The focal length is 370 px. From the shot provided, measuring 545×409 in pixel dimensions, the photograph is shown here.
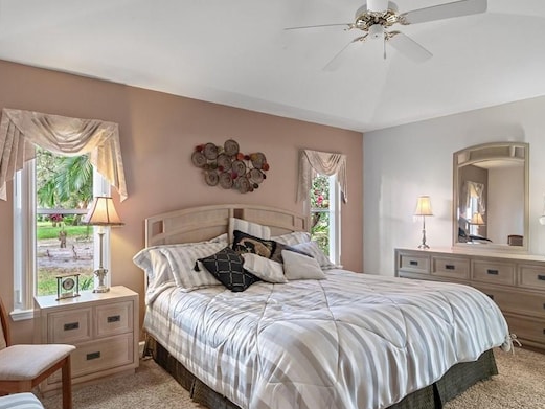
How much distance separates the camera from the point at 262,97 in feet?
13.5

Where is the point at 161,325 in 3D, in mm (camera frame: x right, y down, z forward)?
(-900, 984, 2982)

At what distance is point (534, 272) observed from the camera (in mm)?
3599

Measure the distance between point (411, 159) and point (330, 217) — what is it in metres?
1.39

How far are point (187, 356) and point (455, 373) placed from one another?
189cm

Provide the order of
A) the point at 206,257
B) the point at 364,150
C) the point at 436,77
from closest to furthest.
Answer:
the point at 206,257, the point at 436,77, the point at 364,150

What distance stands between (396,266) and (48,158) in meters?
3.97

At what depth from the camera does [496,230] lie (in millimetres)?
4321

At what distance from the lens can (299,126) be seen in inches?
197

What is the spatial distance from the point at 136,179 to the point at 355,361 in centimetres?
270

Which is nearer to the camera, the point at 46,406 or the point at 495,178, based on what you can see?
the point at 46,406

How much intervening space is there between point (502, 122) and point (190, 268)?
152 inches

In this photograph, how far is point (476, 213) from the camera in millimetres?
4507

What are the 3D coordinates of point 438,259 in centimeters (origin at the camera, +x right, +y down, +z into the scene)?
(191, 64, 428)

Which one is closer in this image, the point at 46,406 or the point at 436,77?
the point at 46,406

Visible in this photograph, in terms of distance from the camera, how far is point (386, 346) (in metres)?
2.02

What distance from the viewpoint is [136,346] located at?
9.91 ft

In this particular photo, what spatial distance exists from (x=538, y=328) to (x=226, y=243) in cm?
312

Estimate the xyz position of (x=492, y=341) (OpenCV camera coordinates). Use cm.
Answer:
(162, 101, 276)

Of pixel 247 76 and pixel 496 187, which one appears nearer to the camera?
pixel 247 76

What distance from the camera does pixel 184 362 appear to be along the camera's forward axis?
258 centimetres

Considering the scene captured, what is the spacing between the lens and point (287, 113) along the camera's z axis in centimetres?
470

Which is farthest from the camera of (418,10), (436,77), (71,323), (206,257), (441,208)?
(441,208)
